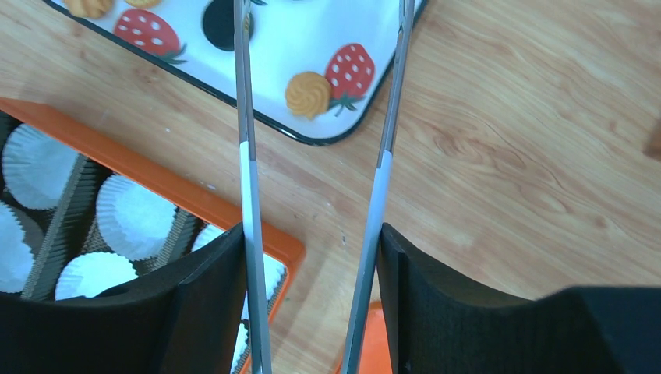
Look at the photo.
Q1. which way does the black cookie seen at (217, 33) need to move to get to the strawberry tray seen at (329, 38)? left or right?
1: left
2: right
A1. 2

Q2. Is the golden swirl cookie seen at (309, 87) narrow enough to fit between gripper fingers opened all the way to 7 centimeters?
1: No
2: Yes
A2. 2

